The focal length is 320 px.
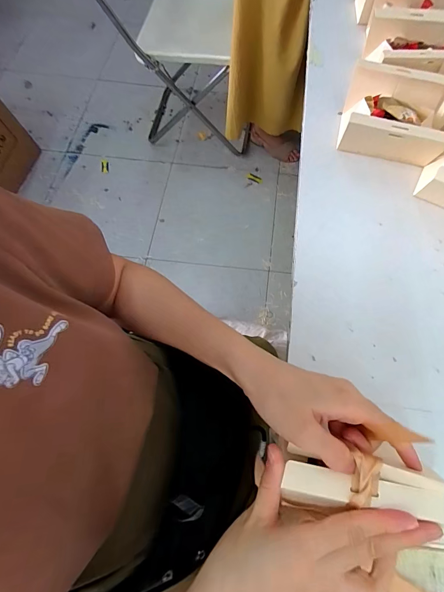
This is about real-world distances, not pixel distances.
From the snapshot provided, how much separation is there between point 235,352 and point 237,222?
3.243ft

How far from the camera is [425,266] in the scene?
0.365m

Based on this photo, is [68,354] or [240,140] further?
[240,140]

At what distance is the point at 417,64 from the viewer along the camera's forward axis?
39.6cm

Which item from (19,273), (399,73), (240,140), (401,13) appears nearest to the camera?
(19,273)

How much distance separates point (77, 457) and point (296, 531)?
17.5 cm

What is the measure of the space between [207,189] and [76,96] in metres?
0.715

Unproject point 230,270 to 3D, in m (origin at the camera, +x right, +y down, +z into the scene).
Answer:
(0.046, -0.106, 1.158)

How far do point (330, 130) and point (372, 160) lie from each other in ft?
0.273

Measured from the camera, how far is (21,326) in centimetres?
25.5

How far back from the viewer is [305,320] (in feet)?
1.179

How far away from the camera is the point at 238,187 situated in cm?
126.3

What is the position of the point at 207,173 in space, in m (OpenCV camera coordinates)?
(-0.043, -0.518, 1.299)

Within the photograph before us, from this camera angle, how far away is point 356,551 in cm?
23.2

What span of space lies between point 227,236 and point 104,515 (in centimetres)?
99.9

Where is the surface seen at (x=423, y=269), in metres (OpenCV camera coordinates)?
(0.252, -0.036, 0.364)

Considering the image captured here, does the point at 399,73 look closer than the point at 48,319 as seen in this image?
No

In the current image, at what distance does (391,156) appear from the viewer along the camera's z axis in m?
0.408

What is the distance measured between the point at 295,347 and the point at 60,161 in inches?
53.30

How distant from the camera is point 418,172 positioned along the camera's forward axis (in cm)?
41.1

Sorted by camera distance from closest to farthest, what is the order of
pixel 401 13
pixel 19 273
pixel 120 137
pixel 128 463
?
pixel 19 273
pixel 128 463
pixel 401 13
pixel 120 137

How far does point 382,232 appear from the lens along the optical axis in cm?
38.3

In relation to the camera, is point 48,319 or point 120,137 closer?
point 48,319
